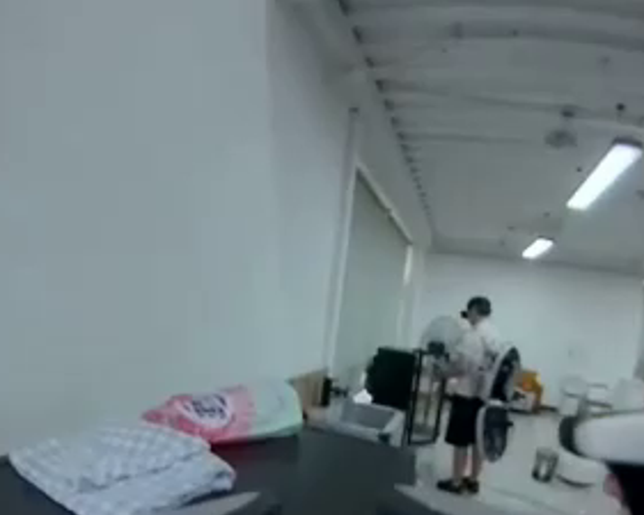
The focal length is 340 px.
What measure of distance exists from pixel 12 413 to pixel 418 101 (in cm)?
271.5

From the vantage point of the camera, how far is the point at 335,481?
1.422 ft

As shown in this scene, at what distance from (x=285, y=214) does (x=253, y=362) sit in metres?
0.666

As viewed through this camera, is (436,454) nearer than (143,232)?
No

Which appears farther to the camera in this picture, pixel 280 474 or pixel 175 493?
pixel 280 474

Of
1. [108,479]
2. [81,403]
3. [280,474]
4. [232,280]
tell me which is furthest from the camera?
[232,280]

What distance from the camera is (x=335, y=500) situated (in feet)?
1.255

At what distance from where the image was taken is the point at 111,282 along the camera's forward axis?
767 millimetres

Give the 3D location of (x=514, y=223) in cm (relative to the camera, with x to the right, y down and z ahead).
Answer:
(268.6, -54.1, 453.8)

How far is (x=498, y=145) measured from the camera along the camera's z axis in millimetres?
2734

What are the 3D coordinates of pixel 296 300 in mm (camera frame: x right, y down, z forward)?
(-125, 215, 1700)

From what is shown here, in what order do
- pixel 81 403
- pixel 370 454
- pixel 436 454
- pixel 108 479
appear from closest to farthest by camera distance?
pixel 108 479
pixel 370 454
pixel 81 403
pixel 436 454

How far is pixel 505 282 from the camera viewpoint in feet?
16.922

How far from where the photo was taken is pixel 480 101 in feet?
7.331

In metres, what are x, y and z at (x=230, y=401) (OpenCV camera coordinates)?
(-0.168, 0.259, 0.574)

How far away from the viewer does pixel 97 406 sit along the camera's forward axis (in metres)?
0.707

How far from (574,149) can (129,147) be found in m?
3.071

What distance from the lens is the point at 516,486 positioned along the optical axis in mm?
2439

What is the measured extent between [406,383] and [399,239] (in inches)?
84.05

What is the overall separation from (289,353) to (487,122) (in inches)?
87.75

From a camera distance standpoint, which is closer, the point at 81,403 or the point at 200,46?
the point at 81,403

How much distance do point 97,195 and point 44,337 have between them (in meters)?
0.343

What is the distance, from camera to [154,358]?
34.91 inches
